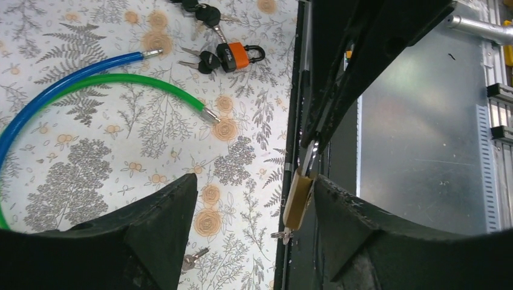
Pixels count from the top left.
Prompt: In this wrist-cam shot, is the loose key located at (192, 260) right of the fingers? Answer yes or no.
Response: No

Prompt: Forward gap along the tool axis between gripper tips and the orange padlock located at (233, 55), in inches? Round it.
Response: Around 12 inches

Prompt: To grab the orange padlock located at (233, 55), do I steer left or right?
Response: Left

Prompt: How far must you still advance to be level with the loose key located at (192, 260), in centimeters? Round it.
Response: Around 3 centimeters

